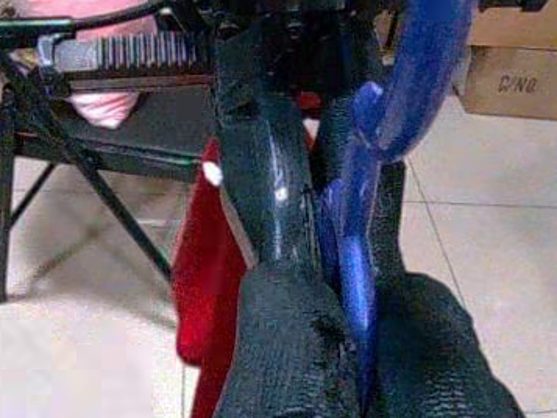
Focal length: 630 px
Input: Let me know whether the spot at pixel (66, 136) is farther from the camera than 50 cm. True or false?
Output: true
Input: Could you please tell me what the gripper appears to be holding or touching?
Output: The gripper appears to be holding a curved, shiny blue object between its dark fingers.
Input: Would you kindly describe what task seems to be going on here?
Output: The gripper seems to be grasping an object and handling it above a tiled floor, though the exact goal isn't clear.
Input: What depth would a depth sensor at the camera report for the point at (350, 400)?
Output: 6.2 cm
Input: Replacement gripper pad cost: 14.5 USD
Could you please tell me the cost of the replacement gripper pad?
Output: 14.5 USD
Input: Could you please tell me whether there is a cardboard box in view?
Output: Yes, there is.
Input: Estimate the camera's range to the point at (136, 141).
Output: 85.1 cm
